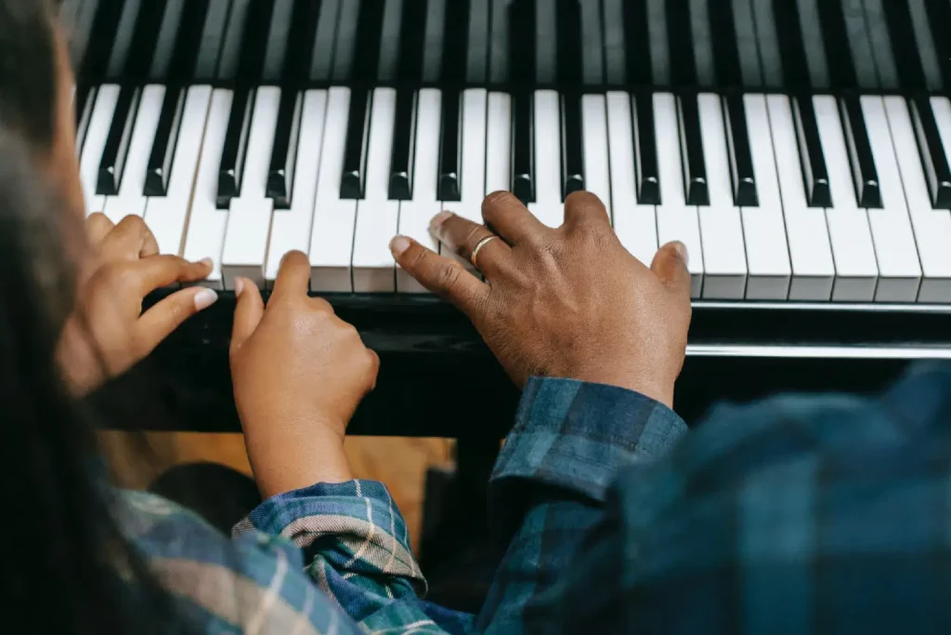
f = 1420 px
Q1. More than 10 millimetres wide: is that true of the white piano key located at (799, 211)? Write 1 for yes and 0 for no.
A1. 1

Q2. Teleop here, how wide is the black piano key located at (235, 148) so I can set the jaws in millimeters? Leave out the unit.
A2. 12

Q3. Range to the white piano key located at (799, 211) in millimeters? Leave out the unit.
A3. 744

